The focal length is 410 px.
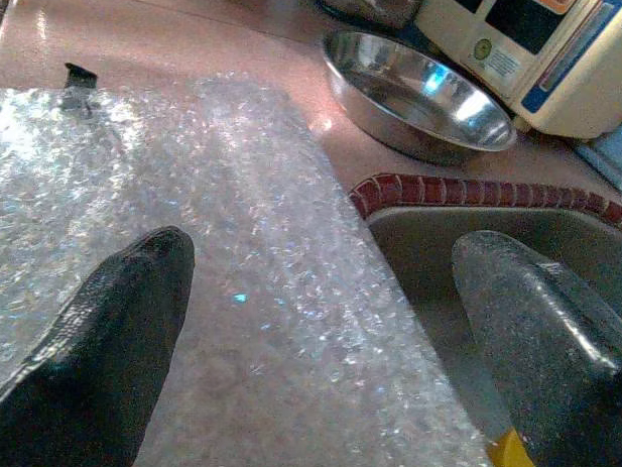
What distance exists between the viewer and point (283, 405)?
104 millimetres

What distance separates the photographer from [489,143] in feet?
1.01

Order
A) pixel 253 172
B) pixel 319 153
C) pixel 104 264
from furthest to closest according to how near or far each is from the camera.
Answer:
pixel 319 153 > pixel 253 172 > pixel 104 264

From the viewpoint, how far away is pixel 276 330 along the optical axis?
4.66 inches

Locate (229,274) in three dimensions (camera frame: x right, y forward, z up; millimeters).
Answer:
(-26, 128, -13)

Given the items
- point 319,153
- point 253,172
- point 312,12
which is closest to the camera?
point 253,172

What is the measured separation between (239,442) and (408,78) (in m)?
0.34

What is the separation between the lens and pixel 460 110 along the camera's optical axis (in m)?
0.35

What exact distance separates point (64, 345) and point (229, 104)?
0.510 ft

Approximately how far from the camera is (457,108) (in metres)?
0.35

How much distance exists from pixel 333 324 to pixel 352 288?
16 mm

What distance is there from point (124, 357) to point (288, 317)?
0.06m

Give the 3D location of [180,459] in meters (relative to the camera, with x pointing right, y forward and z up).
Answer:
(-0.029, 0.090, -0.050)

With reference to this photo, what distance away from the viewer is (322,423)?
0.340ft

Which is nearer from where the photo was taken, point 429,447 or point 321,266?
point 429,447

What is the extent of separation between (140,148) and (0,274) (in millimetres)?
69

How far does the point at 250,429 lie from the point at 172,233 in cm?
5.0

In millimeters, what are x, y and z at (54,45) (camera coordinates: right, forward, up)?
(-147, 228, 108)

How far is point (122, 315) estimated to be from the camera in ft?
0.21

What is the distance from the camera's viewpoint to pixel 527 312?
0.07m

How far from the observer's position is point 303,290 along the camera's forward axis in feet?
0.43

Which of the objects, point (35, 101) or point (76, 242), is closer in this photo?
point (76, 242)

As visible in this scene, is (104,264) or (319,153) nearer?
(104,264)
